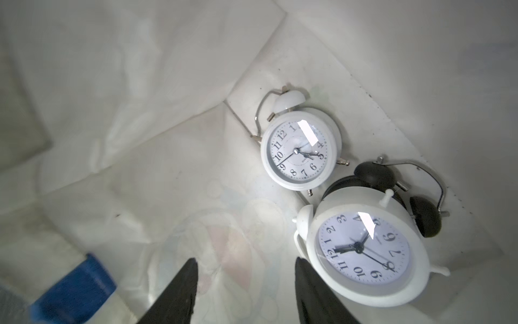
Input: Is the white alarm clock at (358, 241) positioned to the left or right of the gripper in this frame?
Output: right
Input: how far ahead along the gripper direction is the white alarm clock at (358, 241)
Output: 58 millimeters
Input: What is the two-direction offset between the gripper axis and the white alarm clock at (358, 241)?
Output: 98 millimeters to the right, 48 millimeters down
